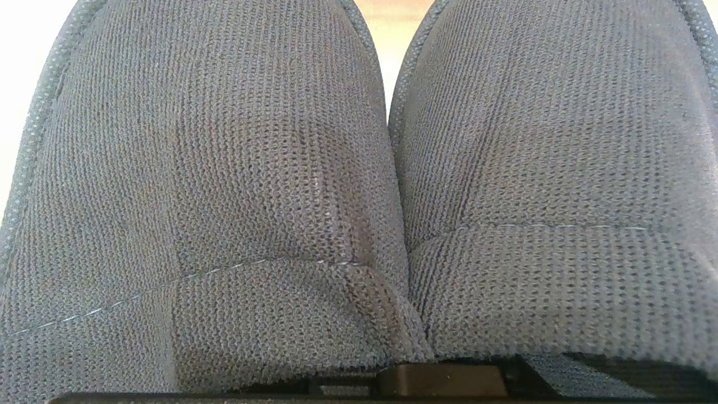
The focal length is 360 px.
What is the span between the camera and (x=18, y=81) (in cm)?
55.5

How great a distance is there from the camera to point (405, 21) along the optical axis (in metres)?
0.559
